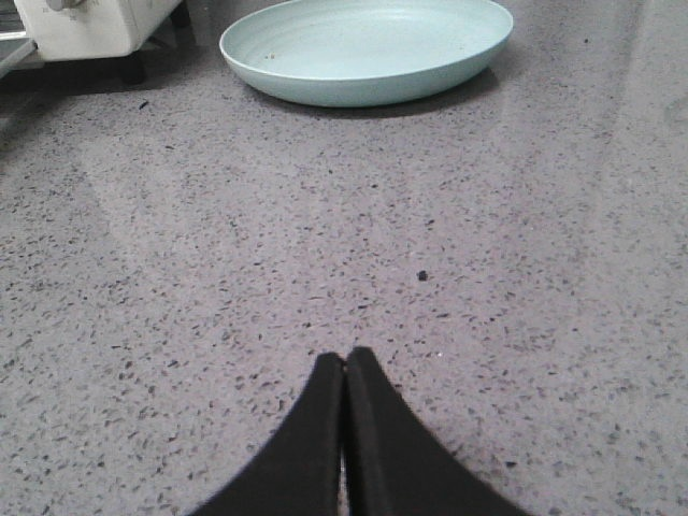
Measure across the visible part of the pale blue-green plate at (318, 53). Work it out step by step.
Actual size ≈ 18.1 cm
Opposite edges: (223, 53), (496, 53)
Apparent size = 496 − 223 = 273 px
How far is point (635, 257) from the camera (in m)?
0.200
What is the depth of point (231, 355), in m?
0.176
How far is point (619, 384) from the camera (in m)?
0.157
